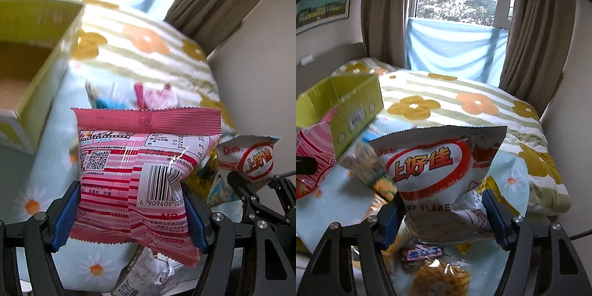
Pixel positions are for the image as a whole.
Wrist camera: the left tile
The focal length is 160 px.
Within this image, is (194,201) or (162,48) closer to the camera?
(194,201)

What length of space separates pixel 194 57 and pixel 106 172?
1.081m

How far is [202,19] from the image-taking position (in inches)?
37.98

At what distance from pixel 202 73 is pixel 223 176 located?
85.9cm

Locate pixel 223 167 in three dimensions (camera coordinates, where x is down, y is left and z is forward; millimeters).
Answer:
(25, -98, 193)

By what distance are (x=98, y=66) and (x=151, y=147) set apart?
23.08 inches

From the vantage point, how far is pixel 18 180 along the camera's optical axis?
6.83 inches

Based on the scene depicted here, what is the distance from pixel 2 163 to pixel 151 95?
0.288 m

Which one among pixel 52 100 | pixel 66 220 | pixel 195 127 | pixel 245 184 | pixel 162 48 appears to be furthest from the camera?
pixel 162 48

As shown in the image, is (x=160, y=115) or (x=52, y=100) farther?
(x=52, y=100)

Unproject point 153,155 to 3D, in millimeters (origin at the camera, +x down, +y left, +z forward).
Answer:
(4, -3, 90)

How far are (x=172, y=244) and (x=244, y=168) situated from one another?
5.22 inches

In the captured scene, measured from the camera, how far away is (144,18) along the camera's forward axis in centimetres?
83.2

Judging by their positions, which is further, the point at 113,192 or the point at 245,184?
the point at 245,184

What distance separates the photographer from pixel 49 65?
135 mm

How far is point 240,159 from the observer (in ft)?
0.557

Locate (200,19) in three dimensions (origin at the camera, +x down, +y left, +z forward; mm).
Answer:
(-1022, -460, 961)

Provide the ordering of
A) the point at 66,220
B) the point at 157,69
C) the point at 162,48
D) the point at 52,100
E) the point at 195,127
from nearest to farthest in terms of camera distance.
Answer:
the point at 66,220, the point at 195,127, the point at 52,100, the point at 157,69, the point at 162,48

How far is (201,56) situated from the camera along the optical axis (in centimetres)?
97.1

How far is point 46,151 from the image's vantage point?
0.688 ft

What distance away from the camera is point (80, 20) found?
0.623 feet

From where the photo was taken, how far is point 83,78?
0.287m

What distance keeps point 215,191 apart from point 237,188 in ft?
0.192
